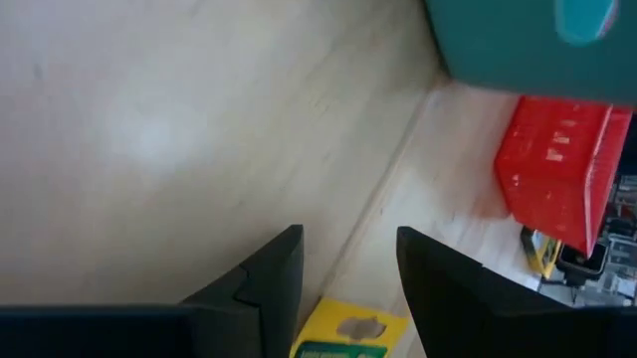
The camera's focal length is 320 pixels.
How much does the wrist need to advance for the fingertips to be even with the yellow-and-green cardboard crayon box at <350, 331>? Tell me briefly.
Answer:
0.016 m or so.
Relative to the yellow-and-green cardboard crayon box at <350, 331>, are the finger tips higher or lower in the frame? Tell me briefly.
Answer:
In the frame, the finger tips appear higher than the yellow-and-green cardboard crayon box at <350, 331>.
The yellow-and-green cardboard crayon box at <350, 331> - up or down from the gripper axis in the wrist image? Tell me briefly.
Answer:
Needs to go down.
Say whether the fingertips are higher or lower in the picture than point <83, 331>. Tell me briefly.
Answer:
The fingertips are higher in the picture.
